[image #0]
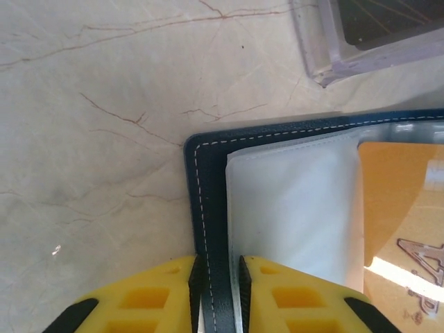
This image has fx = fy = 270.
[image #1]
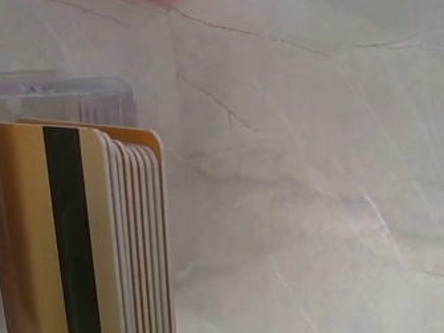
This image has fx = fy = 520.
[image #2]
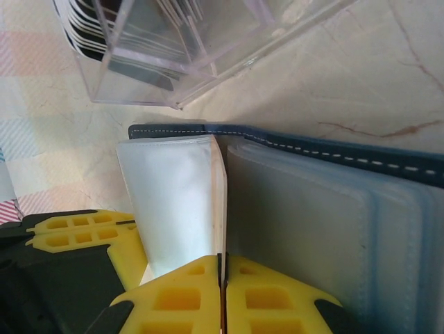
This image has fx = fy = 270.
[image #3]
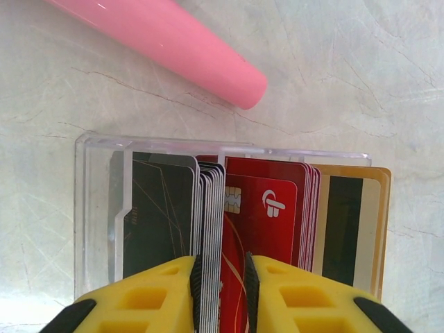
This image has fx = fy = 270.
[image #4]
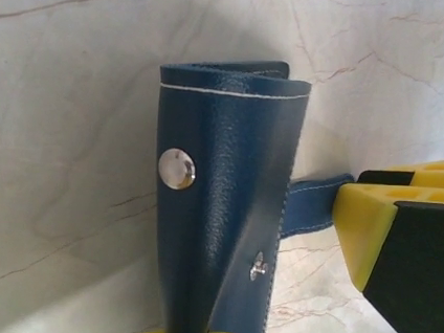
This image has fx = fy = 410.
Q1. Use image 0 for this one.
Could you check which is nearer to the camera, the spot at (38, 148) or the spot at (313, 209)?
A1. the spot at (38, 148)

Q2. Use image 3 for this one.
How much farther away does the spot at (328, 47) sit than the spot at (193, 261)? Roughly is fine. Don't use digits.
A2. ten centimetres

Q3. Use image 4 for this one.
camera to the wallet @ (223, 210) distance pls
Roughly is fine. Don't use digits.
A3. seven centimetres

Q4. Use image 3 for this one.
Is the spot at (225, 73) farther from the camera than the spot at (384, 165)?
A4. nope

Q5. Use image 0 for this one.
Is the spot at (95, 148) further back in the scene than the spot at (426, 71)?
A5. nope

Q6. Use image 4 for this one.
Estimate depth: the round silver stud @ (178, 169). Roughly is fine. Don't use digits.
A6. seven centimetres

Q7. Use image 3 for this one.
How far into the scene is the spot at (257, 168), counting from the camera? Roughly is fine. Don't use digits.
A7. eleven centimetres

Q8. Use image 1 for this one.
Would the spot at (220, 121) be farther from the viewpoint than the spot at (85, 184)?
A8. yep

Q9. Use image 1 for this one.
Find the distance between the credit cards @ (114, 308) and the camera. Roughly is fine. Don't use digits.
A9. eight centimetres

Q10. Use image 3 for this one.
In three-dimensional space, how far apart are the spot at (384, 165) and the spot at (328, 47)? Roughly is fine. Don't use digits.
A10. eleven centimetres

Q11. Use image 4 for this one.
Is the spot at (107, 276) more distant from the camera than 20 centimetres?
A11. nope

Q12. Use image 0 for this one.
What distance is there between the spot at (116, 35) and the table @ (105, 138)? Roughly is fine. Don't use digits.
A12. three centimetres

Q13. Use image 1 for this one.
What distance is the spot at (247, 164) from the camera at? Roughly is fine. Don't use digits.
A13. fifteen centimetres

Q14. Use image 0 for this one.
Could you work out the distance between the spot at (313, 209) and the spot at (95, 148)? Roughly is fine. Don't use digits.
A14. seven centimetres

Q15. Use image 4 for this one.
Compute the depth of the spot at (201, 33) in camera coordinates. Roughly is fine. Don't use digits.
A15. eleven centimetres

